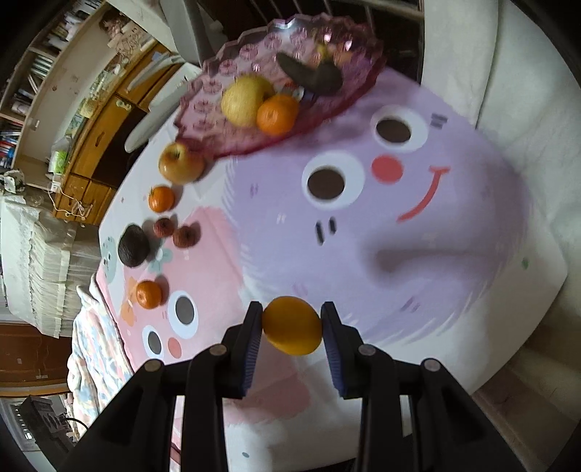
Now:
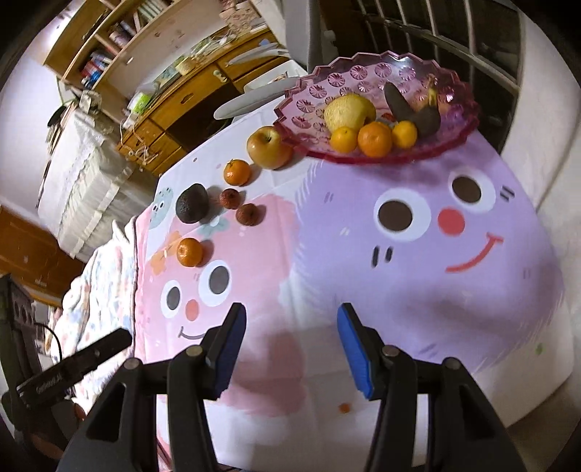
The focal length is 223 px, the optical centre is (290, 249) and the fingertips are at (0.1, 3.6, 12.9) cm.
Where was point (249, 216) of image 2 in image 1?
[186, 238]
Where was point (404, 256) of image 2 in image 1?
[349, 221]
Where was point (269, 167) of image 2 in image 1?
[188, 182]
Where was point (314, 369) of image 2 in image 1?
[304, 363]
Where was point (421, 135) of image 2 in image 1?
[326, 92]
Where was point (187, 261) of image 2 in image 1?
[150, 304]
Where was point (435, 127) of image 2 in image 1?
[339, 79]
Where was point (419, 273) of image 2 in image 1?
[370, 233]
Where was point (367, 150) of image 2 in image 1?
[271, 129]
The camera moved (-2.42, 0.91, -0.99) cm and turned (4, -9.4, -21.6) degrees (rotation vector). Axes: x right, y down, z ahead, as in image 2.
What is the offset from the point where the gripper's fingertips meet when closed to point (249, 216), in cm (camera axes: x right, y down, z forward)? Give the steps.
Match in image 1: (186, 238)
Lens distortion: too large to triangulate
Estimated depth ≈ 29.7 cm
Right of the camera ≈ -5.7 cm
Down from the camera ≈ -4.5 cm
From the fingertips = (right, down, depth) - fingertips = (-5.7, -4.5, 29.7) - (0.1, 3.6, 12.9) = (-5.8, -8.1, 16.8) cm
Between the fingers? no
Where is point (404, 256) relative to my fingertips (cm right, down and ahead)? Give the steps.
Match in image 1: (349, 221)
Lens distortion: too large to triangulate
Estimated depth ≈ 21.1 cm
Right of the camera ≈ 11.8 cm
Down from the camera ≈ 0.7 cm
From the fingertips = (right, down, depth) - fingertips = (11.8, 0.7, 21.1) - (0.1, 3.6, 12.9) = (11.7, -2.9, 8.2) cm
Between the fingers? no
